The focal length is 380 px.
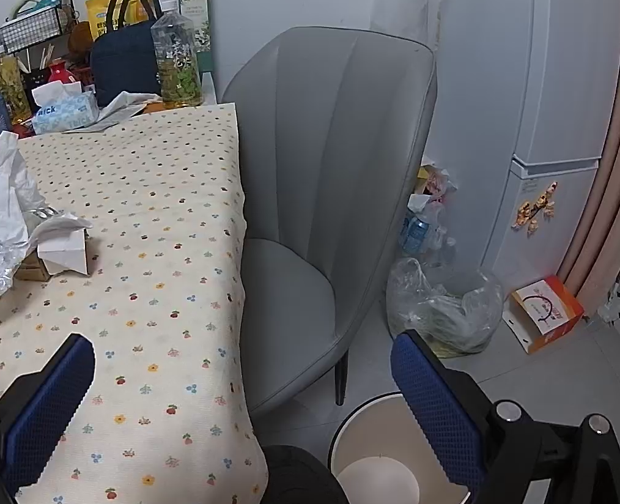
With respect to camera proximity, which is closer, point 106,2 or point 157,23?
point 157,23

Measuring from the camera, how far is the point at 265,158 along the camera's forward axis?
0.755 metres

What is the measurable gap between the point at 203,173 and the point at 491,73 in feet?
2.768

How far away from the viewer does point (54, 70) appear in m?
0.641

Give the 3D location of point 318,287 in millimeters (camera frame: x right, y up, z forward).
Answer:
(17, -68, 730)

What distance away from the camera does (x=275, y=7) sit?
3.150 ft

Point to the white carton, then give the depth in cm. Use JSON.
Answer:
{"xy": [67, 257], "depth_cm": 29.2}

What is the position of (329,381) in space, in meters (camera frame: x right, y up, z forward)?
(0.065, -0.373, 1.041)

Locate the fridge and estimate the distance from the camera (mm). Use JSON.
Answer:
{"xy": [541, 52], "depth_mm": 671}

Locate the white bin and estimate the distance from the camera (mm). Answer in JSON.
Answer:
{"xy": [388, 474], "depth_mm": 661}

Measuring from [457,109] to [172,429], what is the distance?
1157 millimetres

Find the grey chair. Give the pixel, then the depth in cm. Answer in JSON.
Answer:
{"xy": [327, 150], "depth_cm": 67.4}

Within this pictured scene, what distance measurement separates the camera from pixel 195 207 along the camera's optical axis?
1.341 feet

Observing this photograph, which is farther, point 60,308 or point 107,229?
point 107,229

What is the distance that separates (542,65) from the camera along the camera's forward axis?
0.682m

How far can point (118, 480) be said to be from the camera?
17.7cm

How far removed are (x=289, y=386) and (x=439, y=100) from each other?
101.9cm

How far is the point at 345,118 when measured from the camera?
62.5 cm

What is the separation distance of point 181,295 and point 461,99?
3.442ft

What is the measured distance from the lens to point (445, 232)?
1243 mm

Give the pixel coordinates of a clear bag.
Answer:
[443, 303]

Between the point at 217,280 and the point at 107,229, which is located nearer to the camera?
the point at 217,280
